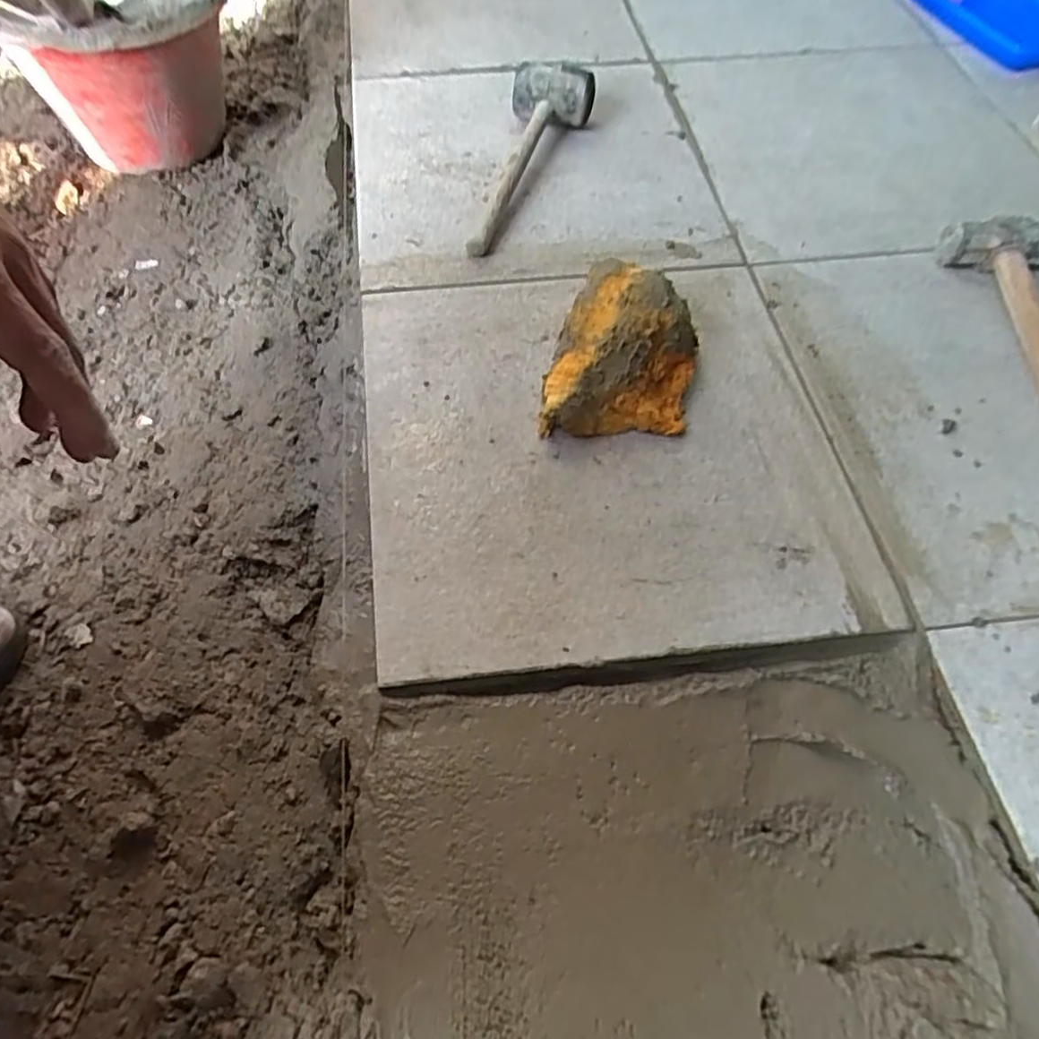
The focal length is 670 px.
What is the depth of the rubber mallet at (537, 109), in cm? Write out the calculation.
Edge pixels: (540, 62), (484, 256)
Physical size ≈ 21.7 cm
Apparent size = √((540 − 484)² + (256 − 62)²) = 202 px
Depth = focal length × physical size ÷ apparent size = 670 × 21.7 ÷ 202 = 72.0 cm
